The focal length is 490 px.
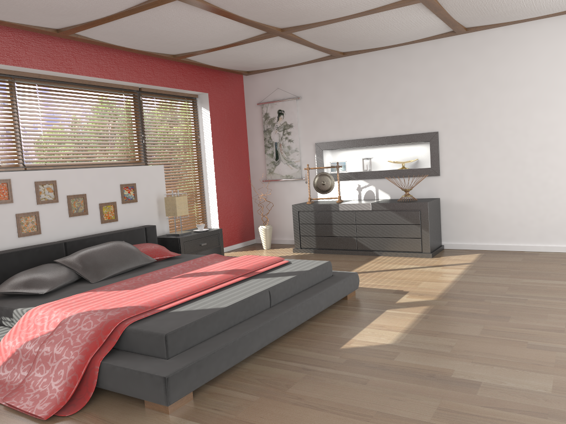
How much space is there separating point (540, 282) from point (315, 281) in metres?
1.89

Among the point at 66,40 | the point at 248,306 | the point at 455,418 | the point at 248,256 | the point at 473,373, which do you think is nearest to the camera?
the point at 455,418

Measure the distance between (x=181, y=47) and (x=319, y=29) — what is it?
4.50ft

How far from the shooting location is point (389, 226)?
5507 mm

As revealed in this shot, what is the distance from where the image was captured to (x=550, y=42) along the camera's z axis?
16.3ft

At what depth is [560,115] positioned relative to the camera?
5000mm

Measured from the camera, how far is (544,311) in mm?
3296

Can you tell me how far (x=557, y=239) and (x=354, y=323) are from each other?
3.05 metres

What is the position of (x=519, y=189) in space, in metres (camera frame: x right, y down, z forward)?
(2.55, -0.24, 5.28)

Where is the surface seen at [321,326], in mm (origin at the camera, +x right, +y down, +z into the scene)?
(262, 772, 3301)

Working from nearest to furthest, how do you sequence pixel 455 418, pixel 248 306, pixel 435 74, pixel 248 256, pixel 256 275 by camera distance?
pixel 455 418 → pixel 248 306 → pixel 256 275 → pixel 248 256 → pixel 435 74

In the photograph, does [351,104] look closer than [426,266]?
No

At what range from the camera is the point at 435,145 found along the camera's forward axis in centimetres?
567

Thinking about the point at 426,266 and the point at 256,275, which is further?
the point at 426,266

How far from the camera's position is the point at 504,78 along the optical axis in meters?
5.23

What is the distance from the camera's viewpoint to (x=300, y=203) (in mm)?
6186

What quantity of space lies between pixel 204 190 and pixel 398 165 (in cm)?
255

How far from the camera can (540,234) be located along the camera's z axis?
522cm

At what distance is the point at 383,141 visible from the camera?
5994mm

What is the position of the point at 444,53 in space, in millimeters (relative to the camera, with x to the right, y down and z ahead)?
(1821, -1790, 5520)

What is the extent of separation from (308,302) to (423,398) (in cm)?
121

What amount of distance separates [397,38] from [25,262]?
13.4ft

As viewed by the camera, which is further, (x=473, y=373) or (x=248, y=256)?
(x=248, y=256)
